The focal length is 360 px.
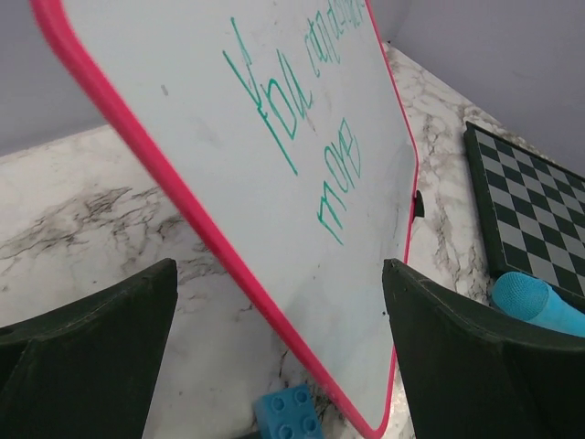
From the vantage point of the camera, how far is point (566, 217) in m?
0.513

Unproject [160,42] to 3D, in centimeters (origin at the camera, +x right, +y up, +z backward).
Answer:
(-4.6, 6.1, -12.0)

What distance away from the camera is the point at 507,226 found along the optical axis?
444 millimetres

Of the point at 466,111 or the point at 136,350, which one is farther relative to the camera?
the point at 466,111

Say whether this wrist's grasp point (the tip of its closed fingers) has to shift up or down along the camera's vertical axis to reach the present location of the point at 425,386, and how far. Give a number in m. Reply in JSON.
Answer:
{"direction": "down", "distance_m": 0.028}

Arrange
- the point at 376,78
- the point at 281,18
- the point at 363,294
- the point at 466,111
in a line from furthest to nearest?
the point at 466,111 > the point at 376,78 > the point at 363,294 > the point at 281,18

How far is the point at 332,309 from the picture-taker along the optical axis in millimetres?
196

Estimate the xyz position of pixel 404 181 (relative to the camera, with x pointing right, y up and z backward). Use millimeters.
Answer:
(117, 45, -382)

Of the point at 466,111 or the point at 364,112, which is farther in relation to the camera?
the point at 466,111

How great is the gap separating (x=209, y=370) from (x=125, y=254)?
109 millimetres

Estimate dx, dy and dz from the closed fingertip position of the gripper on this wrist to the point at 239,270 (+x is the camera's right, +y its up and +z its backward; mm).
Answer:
(-15, 1, 13)

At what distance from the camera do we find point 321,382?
178 millimetres

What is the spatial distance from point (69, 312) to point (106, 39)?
7.7cm

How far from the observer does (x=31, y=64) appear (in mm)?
260

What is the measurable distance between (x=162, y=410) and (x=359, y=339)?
0.425 feet

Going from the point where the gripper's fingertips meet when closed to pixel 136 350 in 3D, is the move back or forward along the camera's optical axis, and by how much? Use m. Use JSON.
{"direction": "back", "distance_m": 0.040}

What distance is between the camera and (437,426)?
93 millimetres

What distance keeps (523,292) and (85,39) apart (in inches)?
15.42

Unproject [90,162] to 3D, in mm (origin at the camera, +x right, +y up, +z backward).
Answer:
(-181, 54, -313)

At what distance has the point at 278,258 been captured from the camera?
0.524ft

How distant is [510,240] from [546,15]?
1.576ft

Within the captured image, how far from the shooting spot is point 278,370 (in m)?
0.259

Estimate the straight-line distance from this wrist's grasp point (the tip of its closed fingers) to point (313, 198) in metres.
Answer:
0.061

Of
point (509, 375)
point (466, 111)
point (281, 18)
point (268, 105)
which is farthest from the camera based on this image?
point (466, 111)

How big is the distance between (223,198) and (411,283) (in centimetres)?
7.3

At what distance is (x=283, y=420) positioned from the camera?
21.2cm

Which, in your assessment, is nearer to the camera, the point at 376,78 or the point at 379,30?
the point at 376,78
